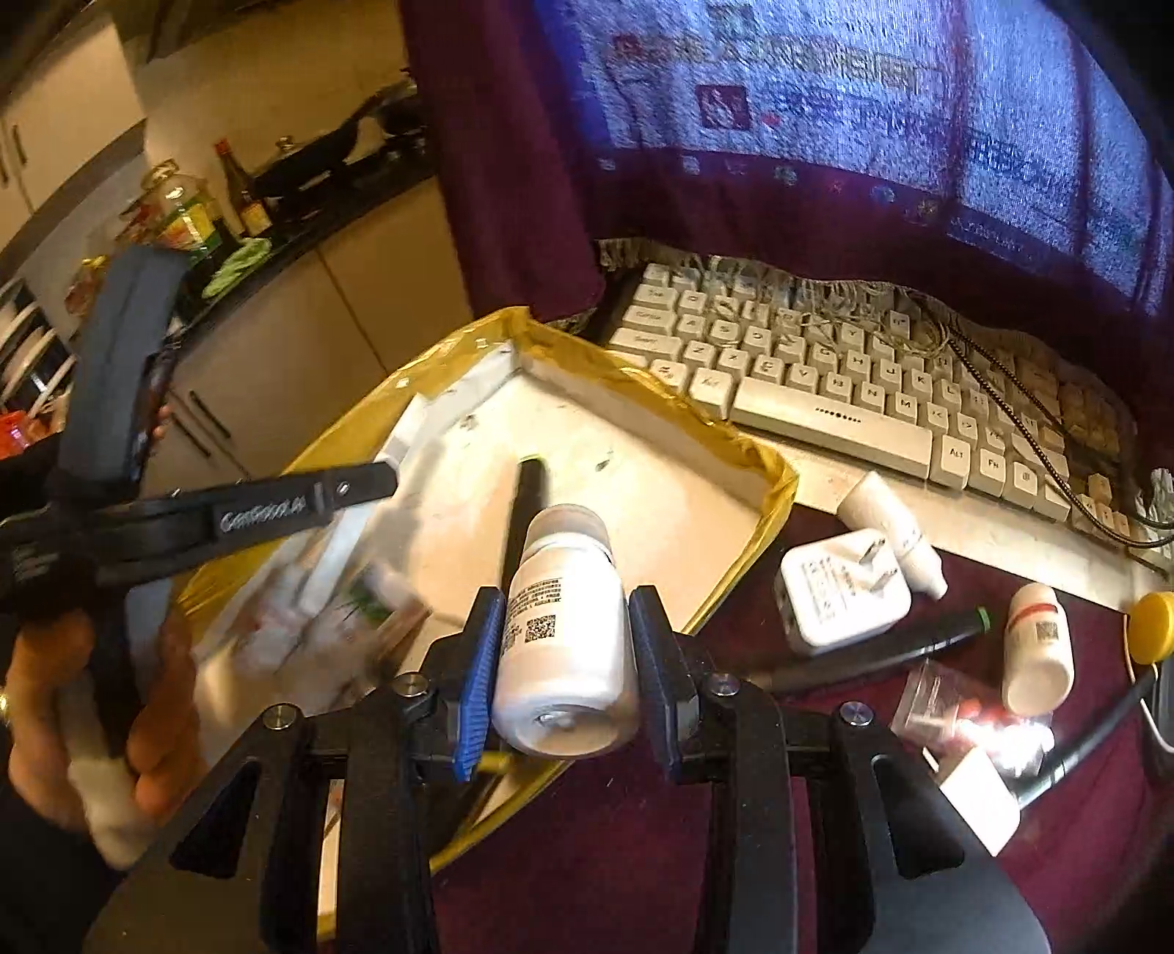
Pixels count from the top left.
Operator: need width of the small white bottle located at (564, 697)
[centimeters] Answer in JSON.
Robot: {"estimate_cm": 3.0}
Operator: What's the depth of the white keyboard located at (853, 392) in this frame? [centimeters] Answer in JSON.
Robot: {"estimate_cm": 19.6}
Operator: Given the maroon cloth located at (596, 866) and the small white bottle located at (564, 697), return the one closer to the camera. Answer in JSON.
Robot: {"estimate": "small white bottle"}
